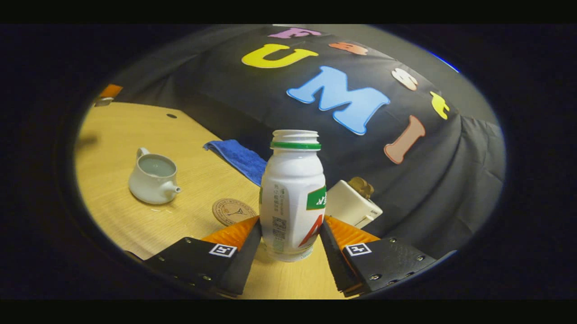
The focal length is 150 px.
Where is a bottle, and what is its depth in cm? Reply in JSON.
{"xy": [293, 186], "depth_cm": 10.1}
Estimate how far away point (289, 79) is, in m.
0.44
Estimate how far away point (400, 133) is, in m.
0.44
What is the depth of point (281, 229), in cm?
11.5
